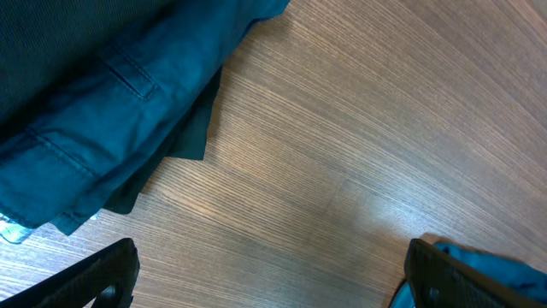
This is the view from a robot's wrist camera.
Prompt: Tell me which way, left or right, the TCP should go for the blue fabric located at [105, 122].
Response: left

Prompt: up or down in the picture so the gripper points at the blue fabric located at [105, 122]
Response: up

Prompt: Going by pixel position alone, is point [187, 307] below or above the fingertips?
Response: below

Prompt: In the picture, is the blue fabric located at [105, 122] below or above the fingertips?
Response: above

